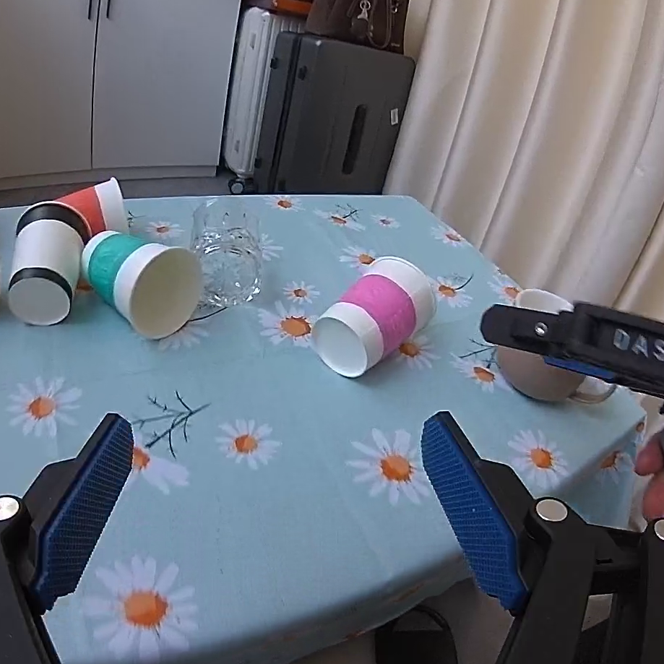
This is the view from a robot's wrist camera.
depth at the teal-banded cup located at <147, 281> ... 31.2 centimeters.
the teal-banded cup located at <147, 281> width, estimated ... 6.1 centimeters.
